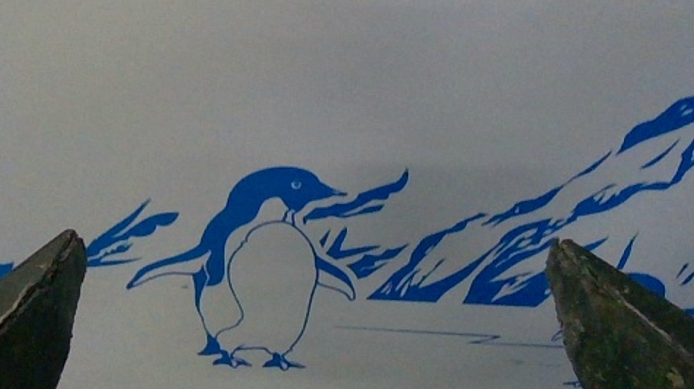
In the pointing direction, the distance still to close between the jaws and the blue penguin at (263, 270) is 12 cm.
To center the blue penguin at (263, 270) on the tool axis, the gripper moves 1 cm left and 12 cm down.
